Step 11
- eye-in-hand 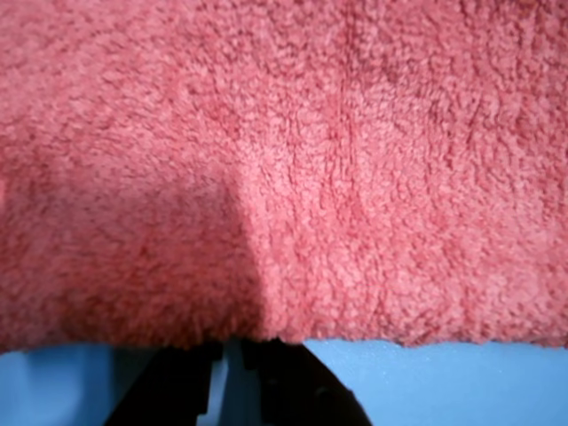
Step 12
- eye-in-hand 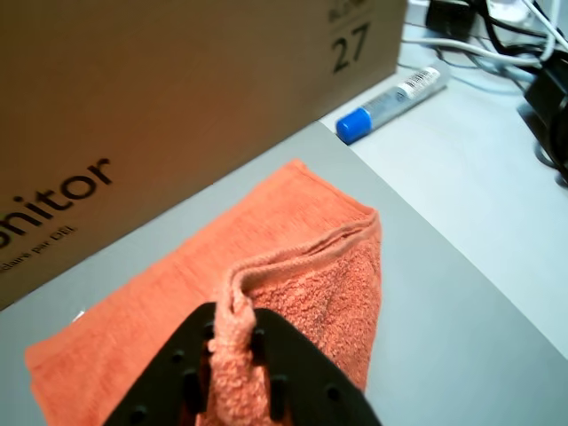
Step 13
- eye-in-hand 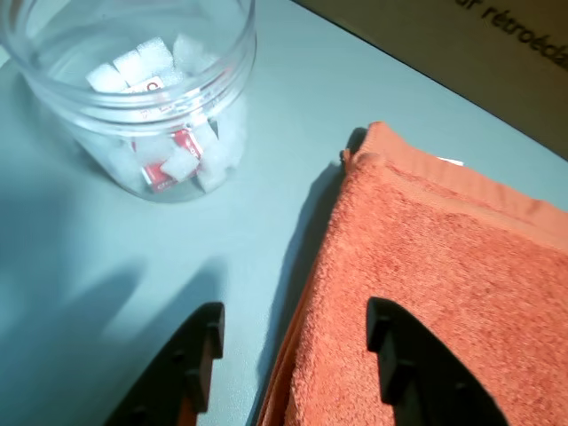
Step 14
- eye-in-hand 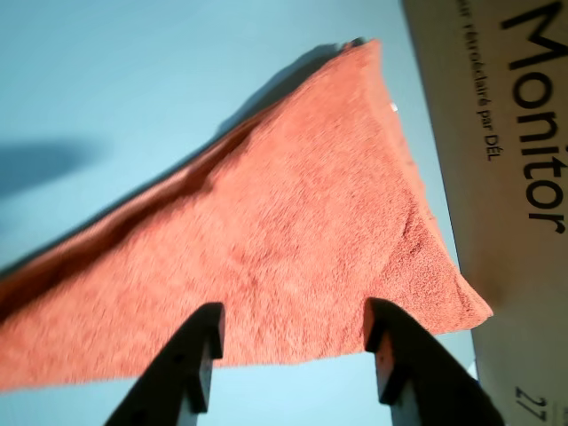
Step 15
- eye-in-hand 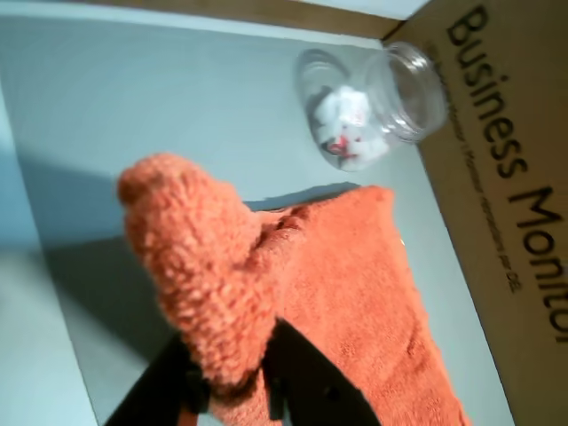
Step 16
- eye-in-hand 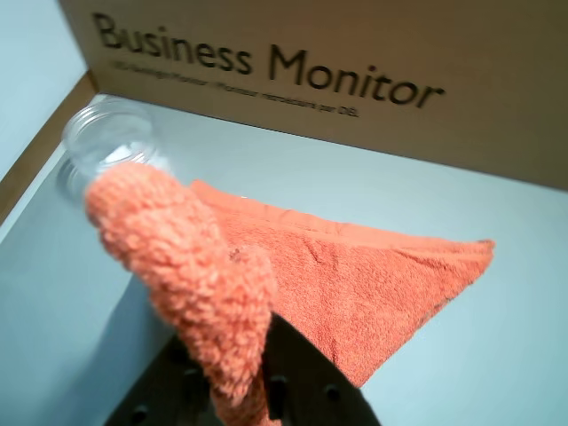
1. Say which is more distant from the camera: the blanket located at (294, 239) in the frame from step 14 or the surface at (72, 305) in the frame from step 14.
It would be the blanket located at (294, 239) in the frame from step 14.
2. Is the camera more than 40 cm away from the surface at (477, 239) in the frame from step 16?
No.
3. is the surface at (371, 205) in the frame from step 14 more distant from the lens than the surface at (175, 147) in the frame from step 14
Yes.
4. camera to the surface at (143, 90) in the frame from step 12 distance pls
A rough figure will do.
The depth is 17 cm.
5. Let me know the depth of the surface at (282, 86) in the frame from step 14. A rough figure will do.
Roughly 23 cm.
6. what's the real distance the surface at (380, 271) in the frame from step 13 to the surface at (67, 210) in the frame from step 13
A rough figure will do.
approx 13 cm
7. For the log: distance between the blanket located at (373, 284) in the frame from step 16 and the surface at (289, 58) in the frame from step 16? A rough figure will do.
Approximately 9 cm.
